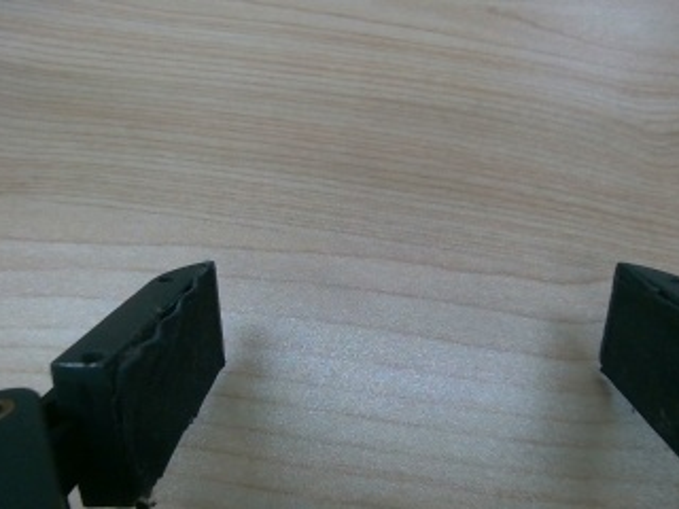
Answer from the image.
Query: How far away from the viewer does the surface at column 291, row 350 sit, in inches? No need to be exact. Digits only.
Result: 4
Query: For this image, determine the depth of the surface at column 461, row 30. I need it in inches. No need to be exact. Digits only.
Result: 6
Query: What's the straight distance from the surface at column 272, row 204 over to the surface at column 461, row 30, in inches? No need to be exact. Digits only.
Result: 3
